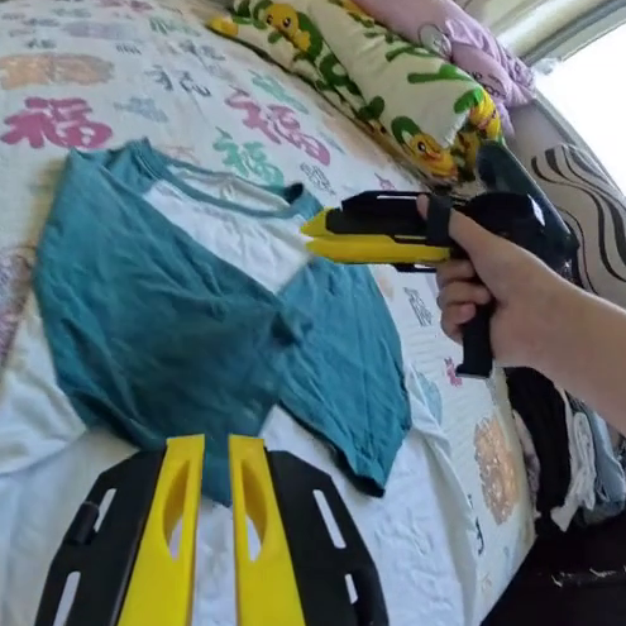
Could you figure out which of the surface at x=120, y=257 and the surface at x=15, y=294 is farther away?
surface at x=120, y=257
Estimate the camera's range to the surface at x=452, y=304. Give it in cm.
25.0
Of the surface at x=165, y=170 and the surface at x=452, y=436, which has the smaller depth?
surface at x=165, y=170
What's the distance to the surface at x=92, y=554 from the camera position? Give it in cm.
5.4
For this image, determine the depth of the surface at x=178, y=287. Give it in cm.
27.7
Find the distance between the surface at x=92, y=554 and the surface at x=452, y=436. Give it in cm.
47.9
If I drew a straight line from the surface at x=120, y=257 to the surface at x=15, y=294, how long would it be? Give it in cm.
8.7
